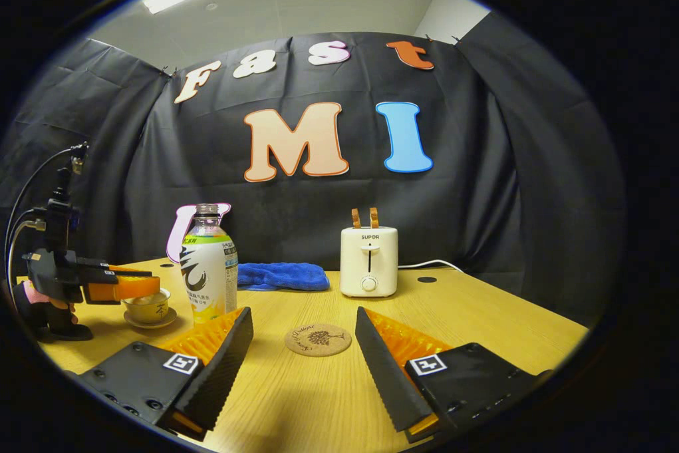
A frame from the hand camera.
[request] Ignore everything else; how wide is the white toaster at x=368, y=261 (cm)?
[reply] 12.2 centimetres.
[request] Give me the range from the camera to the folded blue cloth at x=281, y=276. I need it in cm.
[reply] 53.6 centimetres.
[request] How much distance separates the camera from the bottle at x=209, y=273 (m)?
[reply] 0.181 metres.
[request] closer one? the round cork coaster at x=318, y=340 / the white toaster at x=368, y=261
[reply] The round cork coaster.
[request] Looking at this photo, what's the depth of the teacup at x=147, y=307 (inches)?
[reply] 8.1 inches.
